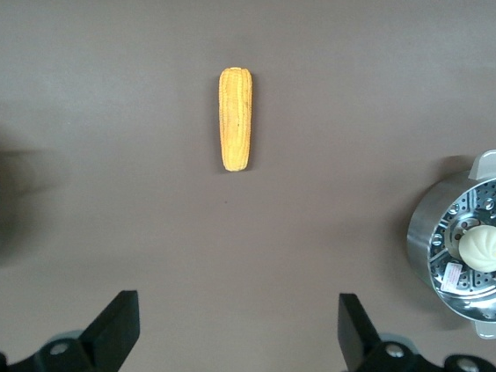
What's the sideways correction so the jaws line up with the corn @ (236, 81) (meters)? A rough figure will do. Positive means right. -0.03
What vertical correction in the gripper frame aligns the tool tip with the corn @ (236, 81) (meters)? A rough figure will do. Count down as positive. -0.16
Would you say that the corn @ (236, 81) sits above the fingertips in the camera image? yes
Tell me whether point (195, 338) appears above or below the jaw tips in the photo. below
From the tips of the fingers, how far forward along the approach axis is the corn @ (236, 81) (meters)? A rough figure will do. 0.35
